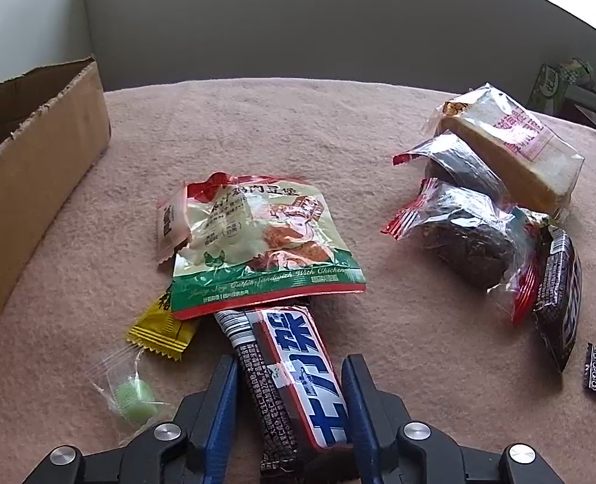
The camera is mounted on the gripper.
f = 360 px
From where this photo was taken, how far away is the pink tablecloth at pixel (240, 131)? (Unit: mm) 244 millimetres
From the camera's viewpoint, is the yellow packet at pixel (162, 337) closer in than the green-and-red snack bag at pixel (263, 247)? Yes
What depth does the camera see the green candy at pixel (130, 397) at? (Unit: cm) 10.7 centimetres
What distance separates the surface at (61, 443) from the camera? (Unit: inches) 3.7 inches
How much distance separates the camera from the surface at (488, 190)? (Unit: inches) 7.2 inches
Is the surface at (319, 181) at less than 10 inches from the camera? Yes
